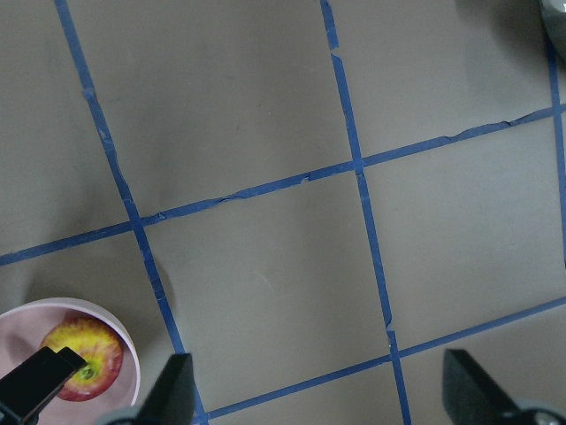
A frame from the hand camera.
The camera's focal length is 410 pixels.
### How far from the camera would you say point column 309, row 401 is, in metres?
It's about 0.483 metres away.

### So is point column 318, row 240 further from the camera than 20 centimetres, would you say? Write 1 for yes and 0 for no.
1

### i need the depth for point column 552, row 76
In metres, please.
Estimated at 0.446 metres.

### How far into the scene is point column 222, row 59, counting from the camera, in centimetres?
About 39.0 centimetres from the camera.

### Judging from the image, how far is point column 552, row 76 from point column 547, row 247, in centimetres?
Best guess: 19.8 centimetres.

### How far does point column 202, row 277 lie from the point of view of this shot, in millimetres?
I'd estimate 431 millimetres.

